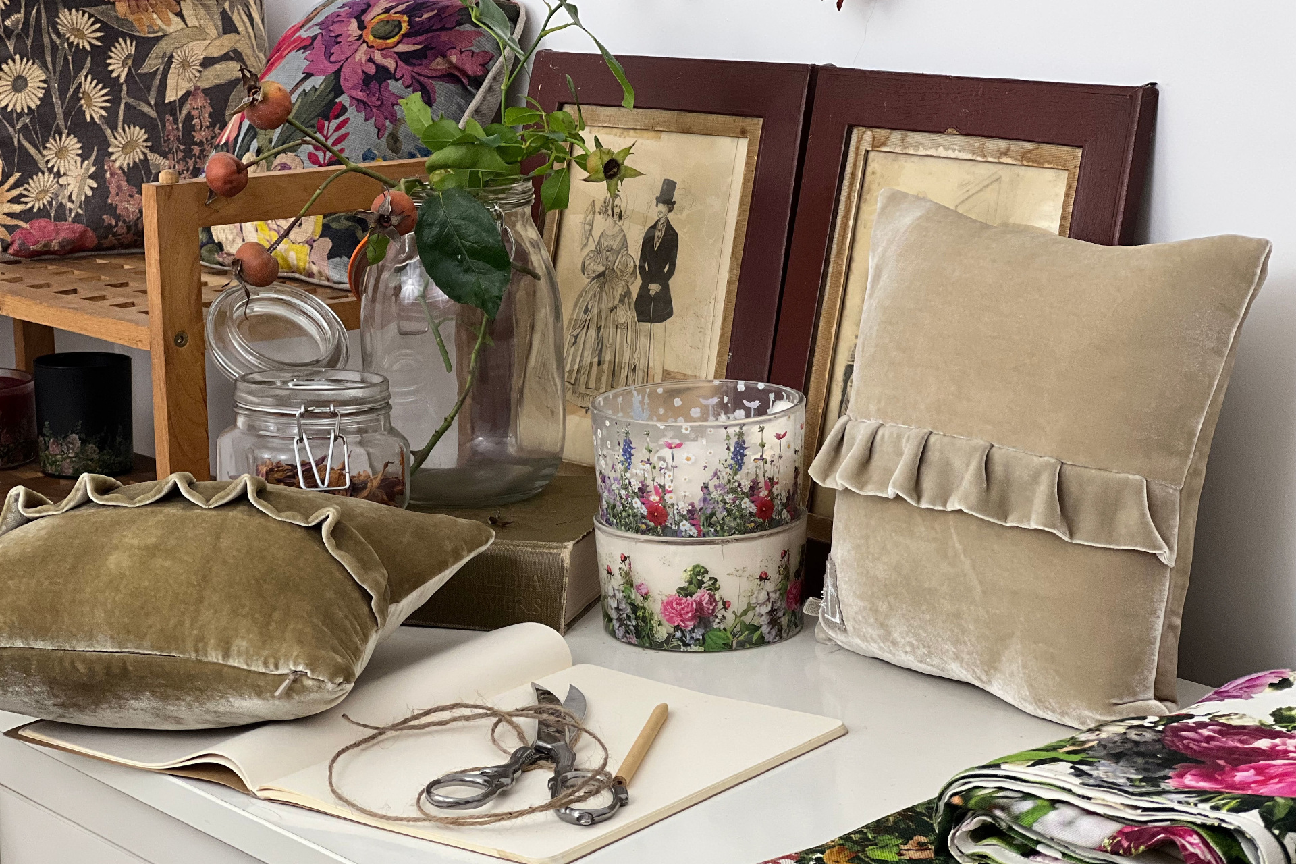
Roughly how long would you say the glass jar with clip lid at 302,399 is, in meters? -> Roughly 0.191 meters.
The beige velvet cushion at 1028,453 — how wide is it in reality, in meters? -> Roughly 0.281 meters.
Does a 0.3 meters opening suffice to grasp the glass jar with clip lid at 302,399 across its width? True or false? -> True.
